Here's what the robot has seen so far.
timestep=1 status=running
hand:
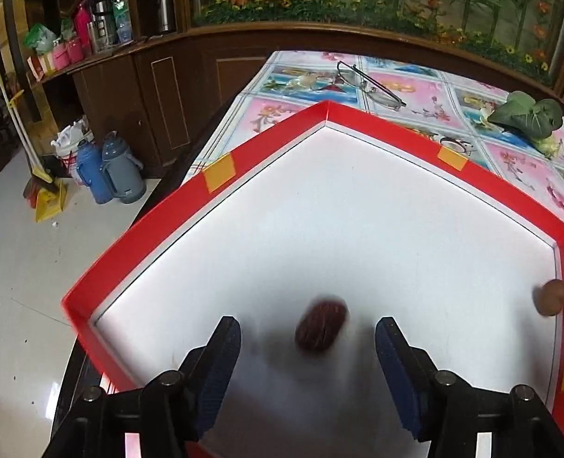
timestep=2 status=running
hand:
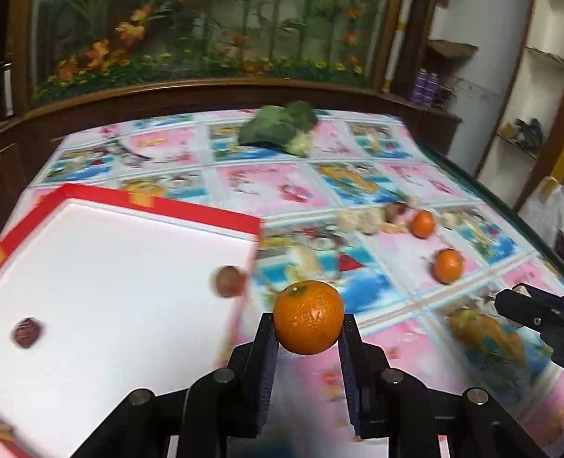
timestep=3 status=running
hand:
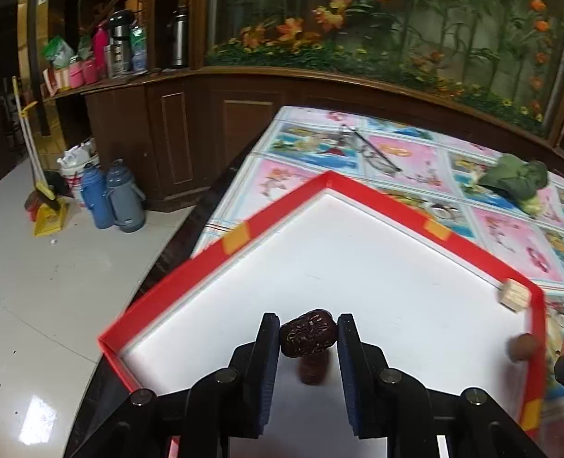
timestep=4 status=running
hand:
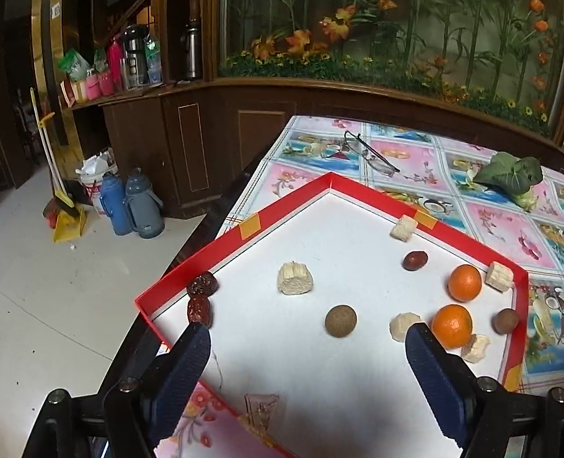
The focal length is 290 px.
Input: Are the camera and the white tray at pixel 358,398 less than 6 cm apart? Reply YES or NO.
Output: NO
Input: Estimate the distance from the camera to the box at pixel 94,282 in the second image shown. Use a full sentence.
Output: The z-distance from the camera to the box at pixel 94,282 in the second image shown is 19.5 cm.
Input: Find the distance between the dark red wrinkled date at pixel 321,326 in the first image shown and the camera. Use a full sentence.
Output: Measured from the camera, the dark red wrinkled date at pixel 321,326 in the first image shown is 12.6 cm away.
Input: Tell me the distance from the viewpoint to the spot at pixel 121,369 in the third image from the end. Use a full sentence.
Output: The range from the camera to the spot at pixel 121,369 in the third image from the end is 14.6 cm.
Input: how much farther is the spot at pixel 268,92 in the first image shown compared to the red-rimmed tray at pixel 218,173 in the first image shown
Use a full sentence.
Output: The range offset of the spot at pixel 268,92 in the first image shown beyond the red-rimmed tray at pixel 218,173 in the first image shown is 13.7 cm.
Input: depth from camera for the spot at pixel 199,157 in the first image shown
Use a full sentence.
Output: The range from the camera to the spot at pixel 199,157 in the first image shown is 21.4 cm.
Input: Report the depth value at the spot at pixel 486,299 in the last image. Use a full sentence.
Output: The camera is separated from the spot at pixel 486,299 in the last image by 20.7 cm.
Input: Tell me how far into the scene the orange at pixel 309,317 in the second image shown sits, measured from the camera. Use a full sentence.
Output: The orange at pixel 309,317 in the second image shown lies at roughly 10.0 cm from the camera.
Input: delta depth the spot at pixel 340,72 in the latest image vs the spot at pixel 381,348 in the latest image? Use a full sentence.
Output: Taking the spot at pixel 381,348 in the latest image as the reference, the spot at pixel 340,72 in the latest image is farther away by 88.0 cm.
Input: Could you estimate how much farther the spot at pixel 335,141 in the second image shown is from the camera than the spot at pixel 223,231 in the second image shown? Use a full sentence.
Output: Behind the spot at pixel 223,231 in the second image shown, at a greater camera distance, sits the spot at pixel 335,141 in the second image shown, by 24.7 cm.
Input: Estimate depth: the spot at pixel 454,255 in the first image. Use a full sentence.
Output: The camera sees the spot at pixel 454,255 in the first image at a depth of 15.3 cm.
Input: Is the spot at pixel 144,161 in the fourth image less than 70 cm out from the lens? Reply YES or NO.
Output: NO
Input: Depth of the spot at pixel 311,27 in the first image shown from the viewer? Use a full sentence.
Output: Relative to the camera, the spot at pixel 311,27 in the first image shown sits at a depth of 86.3 cm.
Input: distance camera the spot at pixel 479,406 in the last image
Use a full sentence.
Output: The z-distance from the camera to the spot at pixel 479,406 in the last image is 5.3 cm.
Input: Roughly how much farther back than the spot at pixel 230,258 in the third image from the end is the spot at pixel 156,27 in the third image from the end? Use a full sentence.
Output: The depth gap between the spot at pixel 230,258 in the third image from the end and the farther spot at pixel 156,27 in the third image from the end is 61.2 cm.
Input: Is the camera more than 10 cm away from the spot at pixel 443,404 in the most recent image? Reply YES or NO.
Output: NO
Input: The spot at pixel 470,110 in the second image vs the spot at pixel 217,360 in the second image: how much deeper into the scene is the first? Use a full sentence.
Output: Along the optical axis, the spot at pixel 470,110 in the second image is offset behind the spot at pixel 217,360 in the second image by 113.1 cm.
